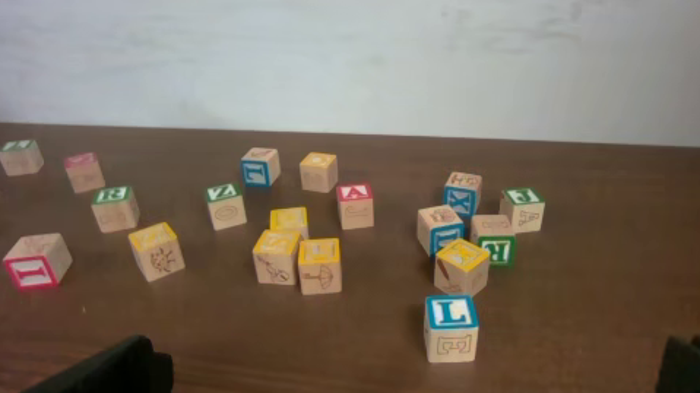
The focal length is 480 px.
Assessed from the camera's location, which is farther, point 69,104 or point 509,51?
point 69,104

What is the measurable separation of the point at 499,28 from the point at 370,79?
16.7cm

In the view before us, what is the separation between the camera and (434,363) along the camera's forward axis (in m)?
0.30

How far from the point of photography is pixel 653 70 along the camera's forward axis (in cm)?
52.7

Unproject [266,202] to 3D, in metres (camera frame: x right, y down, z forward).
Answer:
(-0.084, 0.006, 0.495)

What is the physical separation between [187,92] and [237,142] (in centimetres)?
10.3

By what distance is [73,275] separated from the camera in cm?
40.7

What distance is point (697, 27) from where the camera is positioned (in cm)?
49.3

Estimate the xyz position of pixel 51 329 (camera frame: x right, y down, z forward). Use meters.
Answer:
(-0.210, 0.094, 0.353)

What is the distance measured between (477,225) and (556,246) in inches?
3.28

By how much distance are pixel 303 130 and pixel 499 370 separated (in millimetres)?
440

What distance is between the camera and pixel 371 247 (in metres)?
0.42

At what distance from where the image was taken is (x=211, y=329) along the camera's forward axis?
344 mm

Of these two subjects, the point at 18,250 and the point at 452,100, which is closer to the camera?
the point at 18,250

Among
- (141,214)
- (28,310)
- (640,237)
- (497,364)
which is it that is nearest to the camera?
(497,364)

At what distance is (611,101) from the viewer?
0.56 m

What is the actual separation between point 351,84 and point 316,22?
0.09 m

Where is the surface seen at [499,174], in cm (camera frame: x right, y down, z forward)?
(16.9, -2.5, 52.3)

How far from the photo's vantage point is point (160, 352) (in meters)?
0.09

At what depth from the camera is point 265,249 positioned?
372mm

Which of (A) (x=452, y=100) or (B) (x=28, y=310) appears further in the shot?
(A) (x=452, y=100)

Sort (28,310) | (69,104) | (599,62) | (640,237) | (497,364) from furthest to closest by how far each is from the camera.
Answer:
(69,104), (599,62), (640,237), (28,310), (497,364)

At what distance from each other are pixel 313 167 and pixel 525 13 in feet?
0.98
